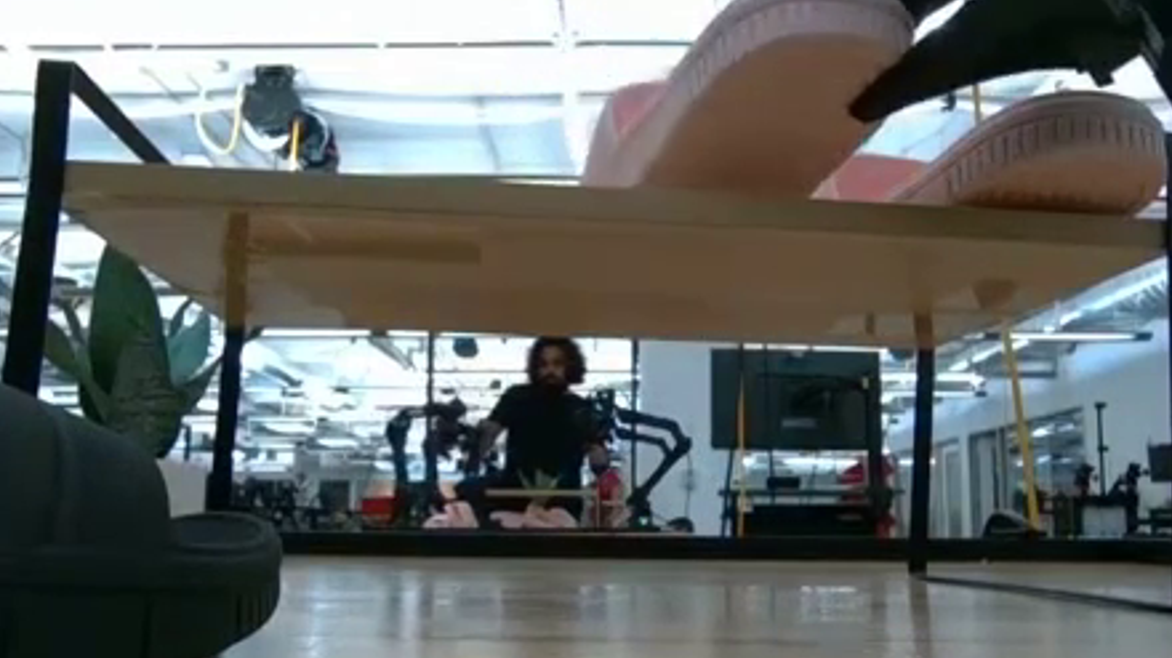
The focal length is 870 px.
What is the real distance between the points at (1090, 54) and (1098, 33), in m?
0.011
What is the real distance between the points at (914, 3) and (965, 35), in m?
0.039
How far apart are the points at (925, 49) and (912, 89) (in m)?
0.022
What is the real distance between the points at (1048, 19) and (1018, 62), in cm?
4.3
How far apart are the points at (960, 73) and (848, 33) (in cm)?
4.0
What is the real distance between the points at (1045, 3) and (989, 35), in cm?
1.9
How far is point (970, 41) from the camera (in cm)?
26.5
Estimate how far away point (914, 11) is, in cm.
29.9
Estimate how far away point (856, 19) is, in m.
0.298
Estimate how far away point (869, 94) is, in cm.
29.9
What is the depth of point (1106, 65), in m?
0.272
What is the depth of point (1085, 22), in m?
0.251
